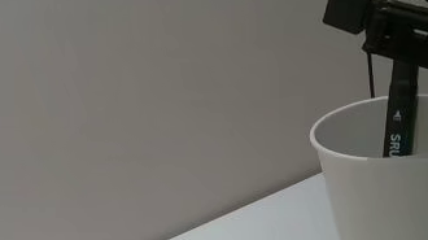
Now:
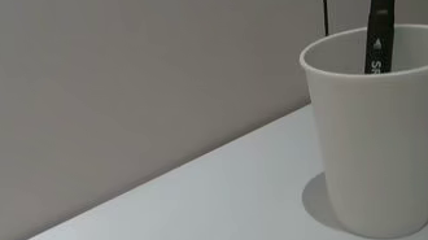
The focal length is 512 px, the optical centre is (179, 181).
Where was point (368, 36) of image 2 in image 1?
[389, 107]
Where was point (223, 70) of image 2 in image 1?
[256, 128]
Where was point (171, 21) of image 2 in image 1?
[200, 81]
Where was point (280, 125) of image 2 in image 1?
[317, 182]
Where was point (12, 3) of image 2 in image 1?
[41, 70]
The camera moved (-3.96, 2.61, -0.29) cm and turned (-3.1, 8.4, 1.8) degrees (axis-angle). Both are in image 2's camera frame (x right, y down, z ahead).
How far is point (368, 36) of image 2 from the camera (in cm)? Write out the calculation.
In image 1: (389, 107)
Lens distortion: small
With the camera's turn undone = (389, 107) rotated by (3.1, -8.4, -1.8) degrees = (305, 77)
Disparity in x = 305 - 368 = -63 px
Pixels from centre = 305 - 179 = 126 px
Depth = (focal length * move right - pixels from centre * move ahead) / disparity = (512 * (-3.96) - 126 * (-0.29)) / (-63) = (-2027.52 - (-36.54)) / (-63) = -1990.98 / (-63) = 31.6 cm
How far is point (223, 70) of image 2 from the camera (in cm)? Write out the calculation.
In image 1: (256, 128)
Lens distortion: small
With the camera's turn undone = (256, 128) rotated by (3.1, -8.4, -1.8) degrees = (179, 99)
Disparity in x = 179 - 223 = -44 px
Pixels from centre = 179 - 179 = 0 px
Depth = (focal length * move right - pixels from centre * move ahead) / disparity = (512 * (-3.96) - 0 * (-0.29)) / (-44) = (-2027.52 - 0) / (-44) = -2027.52 / (-44) = 46.1 cm
